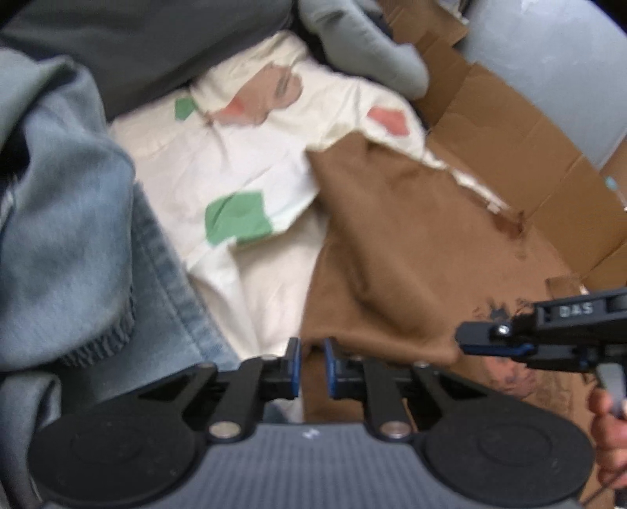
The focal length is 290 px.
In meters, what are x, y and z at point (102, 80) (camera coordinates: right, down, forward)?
(-0.225, -0.208, 0.194)

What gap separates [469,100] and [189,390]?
2.271 feet

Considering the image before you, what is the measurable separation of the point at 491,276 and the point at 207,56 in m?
0.453

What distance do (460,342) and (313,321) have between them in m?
0.102

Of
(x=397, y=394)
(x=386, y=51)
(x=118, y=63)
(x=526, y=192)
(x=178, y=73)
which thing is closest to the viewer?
(x=397, y=394)

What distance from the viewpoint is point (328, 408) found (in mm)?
162

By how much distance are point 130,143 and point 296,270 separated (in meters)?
0.223

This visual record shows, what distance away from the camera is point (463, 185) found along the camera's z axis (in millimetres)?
395

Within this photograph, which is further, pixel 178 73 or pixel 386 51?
pixel 386 51

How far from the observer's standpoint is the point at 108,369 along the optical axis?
0.435ft

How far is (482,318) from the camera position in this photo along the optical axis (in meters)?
0.250

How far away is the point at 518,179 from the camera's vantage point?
493mm

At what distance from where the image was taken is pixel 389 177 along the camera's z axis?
0.301 metres

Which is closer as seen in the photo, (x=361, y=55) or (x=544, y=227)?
(x=361, y=55)

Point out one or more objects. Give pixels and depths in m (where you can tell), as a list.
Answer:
- grey sweatshirt [59, 219]
- brown T-shirt [388, 251]
- cream cloth [235, 165]: 0.241 m

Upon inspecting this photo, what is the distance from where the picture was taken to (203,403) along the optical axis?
7.8 cm

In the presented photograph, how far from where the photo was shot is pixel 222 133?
266 mm

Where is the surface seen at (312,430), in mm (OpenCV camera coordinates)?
(0, 37, 60)
